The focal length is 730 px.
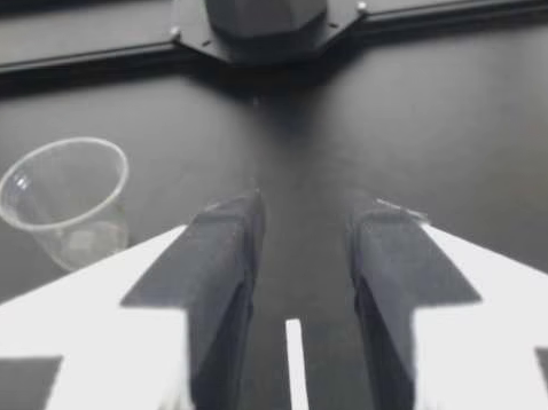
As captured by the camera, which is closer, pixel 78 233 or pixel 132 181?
pixel 78 233

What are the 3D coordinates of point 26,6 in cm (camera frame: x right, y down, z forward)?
(-28.7, -23.2, 85.6)

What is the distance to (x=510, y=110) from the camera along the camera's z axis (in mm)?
621

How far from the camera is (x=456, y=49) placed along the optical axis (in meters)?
0.693

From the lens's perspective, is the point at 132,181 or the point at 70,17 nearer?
the point at 132,181

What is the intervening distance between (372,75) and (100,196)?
273mm

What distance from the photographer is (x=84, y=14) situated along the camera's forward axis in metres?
0.826

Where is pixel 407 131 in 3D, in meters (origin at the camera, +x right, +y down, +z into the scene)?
(0.114, -0.063, 0.620)

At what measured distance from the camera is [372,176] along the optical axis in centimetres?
58.7

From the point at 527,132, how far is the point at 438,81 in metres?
0.102

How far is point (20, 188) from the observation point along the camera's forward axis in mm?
544

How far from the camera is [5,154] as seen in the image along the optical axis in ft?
2.207

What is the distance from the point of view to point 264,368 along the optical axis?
0.480 metres

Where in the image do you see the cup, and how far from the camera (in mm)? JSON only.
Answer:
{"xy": [67, 200], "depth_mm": 584}

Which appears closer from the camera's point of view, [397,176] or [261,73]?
[397,176]

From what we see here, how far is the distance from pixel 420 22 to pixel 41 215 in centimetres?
41.0

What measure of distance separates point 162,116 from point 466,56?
292 millimetres

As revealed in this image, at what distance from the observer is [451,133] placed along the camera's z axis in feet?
2.001
